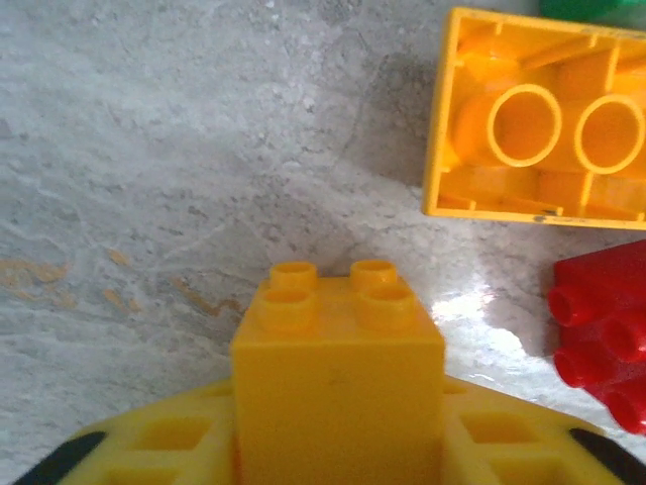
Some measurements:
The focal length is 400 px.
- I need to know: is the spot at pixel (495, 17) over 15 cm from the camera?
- nope
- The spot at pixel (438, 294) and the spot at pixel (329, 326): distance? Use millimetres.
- 38 mm
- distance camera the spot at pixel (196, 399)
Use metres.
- 0.075 m
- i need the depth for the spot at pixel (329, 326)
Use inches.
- 2.6 in
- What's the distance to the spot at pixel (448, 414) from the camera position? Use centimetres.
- 6.8 cm
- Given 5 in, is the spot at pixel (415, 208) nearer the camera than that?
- yep
